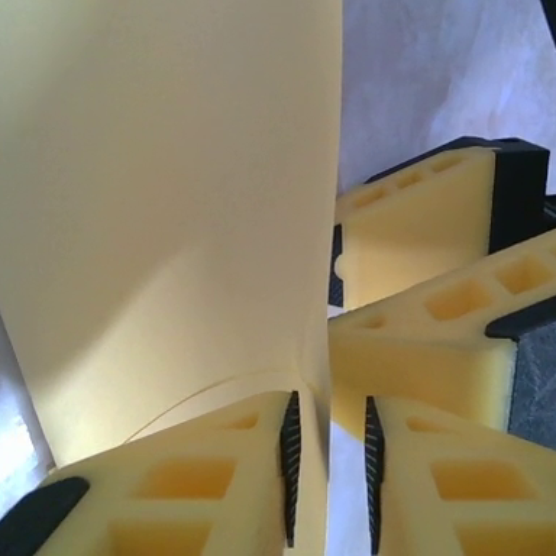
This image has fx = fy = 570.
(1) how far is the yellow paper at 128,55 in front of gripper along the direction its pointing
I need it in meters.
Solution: 0.045 meters.
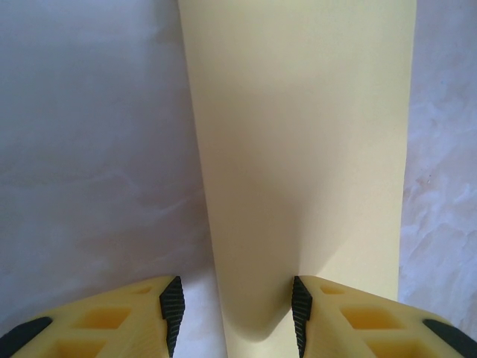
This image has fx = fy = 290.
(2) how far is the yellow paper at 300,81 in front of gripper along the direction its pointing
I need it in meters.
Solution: 0.028 meters.
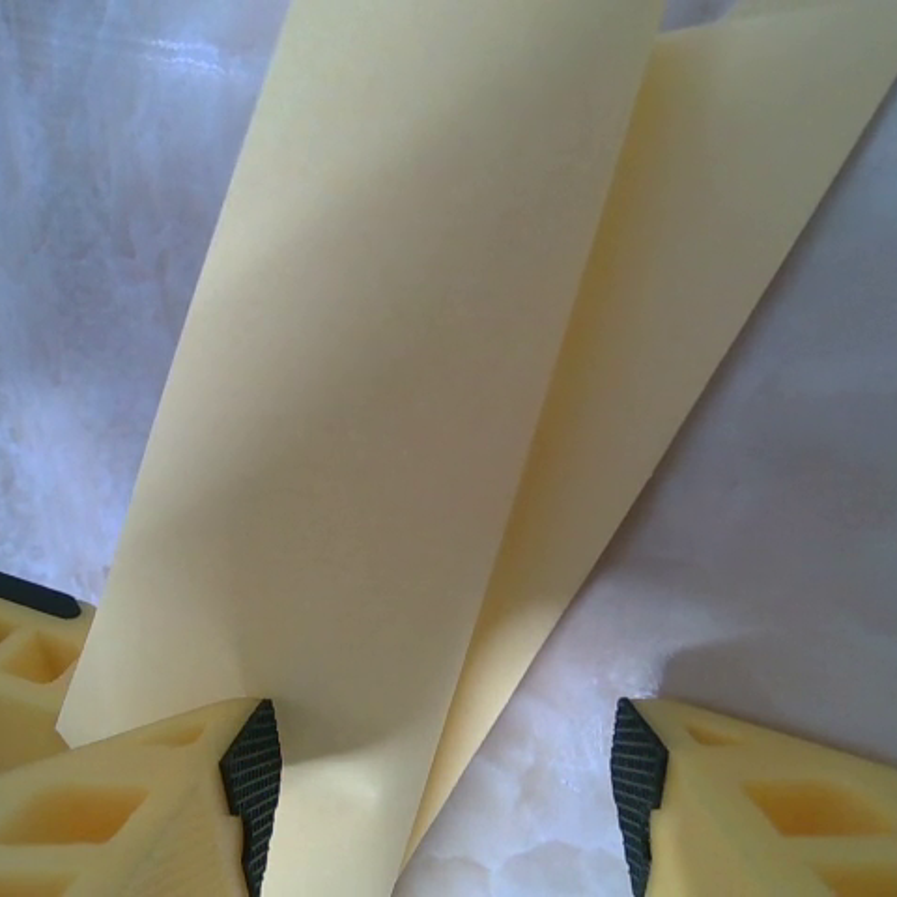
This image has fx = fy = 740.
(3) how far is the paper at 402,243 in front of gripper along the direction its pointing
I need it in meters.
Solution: 0.026 meters.
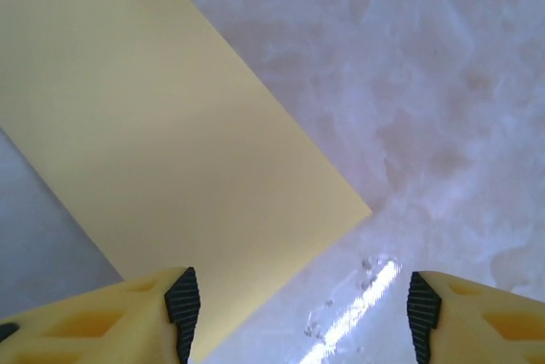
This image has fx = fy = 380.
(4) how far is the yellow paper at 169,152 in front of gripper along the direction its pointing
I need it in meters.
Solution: 0.097 meters.
